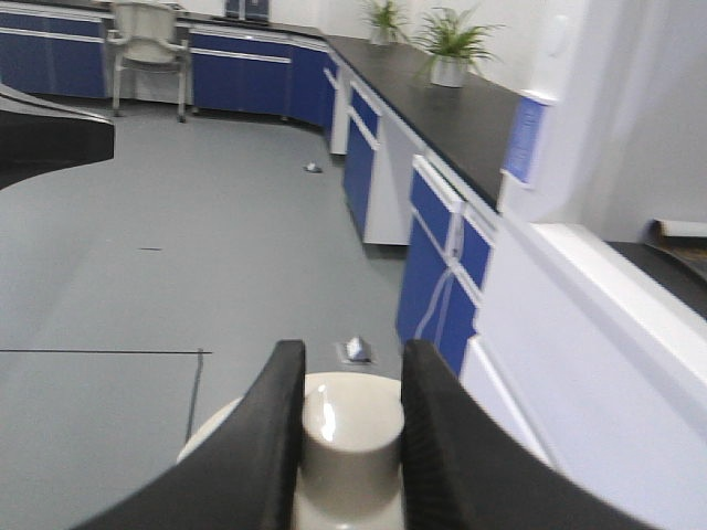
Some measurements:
**Tell me the distance from the viewpoint to the spot at [351, 436].**
0.103 m.

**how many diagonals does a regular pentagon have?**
five

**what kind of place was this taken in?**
a lab or workshop-style room

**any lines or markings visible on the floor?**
Yes, the grey floor has thin dark straight lines running across and along it.

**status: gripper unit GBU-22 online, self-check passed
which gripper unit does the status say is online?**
GBU-22

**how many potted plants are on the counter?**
two

**Range to pixel [352, 104]?**
2.559 m.

**Give an estimate of the distance between pixel [95, 467] and the spot at [351, 436].**
1.392 m.

